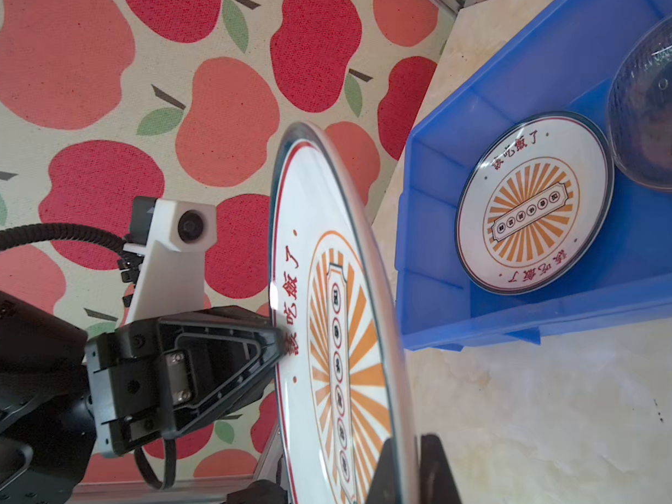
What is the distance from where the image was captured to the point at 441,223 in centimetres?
40.9

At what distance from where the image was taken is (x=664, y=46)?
0.237 metres

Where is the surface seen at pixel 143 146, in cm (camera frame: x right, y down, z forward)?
(-27.4, -14.7, 61.1)

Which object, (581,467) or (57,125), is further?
(57,125)

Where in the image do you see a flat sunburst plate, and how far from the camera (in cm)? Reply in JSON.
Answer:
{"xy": [533, 206], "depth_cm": 33.1}

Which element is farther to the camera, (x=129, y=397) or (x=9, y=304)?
(x=9, y=304)

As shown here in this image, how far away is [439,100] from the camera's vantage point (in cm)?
58.1

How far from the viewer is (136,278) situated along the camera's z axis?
29.0 cm

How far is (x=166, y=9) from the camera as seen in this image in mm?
564

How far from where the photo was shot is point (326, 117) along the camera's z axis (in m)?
0.665

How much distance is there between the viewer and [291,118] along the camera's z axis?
651mm

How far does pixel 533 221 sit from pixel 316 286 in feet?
0.840

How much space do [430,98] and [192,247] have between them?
485mm

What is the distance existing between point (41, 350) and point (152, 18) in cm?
46.2

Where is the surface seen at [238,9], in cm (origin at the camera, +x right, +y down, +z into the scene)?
(-13.8, -34.0, 58.4)

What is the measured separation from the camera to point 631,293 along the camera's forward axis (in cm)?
16.5

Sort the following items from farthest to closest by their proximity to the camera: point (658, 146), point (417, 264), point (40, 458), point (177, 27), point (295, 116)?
point (295, 116) → point (177, 27) → point (417, 264) → point (40, 458) → point (658, 146)

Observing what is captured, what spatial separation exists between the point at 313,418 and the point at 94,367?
13.2cm
